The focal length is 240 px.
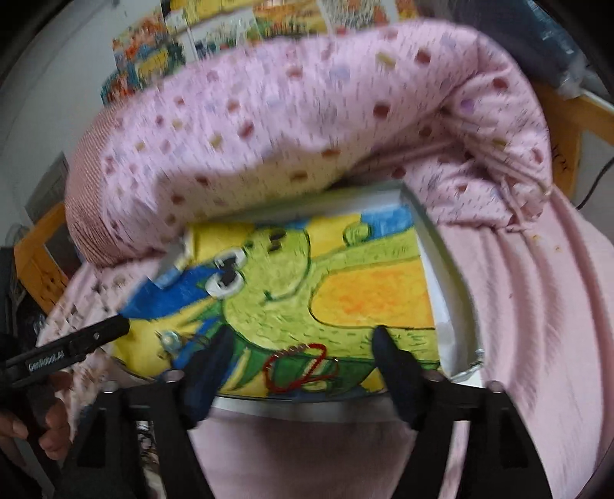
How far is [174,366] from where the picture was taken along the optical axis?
20.7 centimetres

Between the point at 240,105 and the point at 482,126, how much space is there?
27.6 cm

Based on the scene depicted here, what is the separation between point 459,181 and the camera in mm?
242

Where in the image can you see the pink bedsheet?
(537,306)

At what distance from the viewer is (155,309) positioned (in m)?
0.270

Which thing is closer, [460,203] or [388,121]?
[388,121]

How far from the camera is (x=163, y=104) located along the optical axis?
270 millimetres

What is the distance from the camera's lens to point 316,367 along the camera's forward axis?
0.178 metres

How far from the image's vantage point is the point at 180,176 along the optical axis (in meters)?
0.227

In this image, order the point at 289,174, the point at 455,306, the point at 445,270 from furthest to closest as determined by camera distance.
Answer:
the point at 289,174
the point at 445,270
the point at 455,306

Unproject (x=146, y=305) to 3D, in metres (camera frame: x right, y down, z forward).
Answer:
(-0.208, 0.050, 0.262)

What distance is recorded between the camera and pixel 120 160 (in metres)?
0.272

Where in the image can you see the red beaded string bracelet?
[303, 368]

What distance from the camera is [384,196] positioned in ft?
0.953

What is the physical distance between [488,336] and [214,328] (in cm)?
26.6

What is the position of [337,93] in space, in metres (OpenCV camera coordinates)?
(0.032, -0.159, 0.171)

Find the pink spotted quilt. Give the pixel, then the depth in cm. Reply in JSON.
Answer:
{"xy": [307, 114], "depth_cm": 18.7}

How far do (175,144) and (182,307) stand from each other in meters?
0.208

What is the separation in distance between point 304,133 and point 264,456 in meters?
0.277

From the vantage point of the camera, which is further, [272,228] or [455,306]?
[272,228]
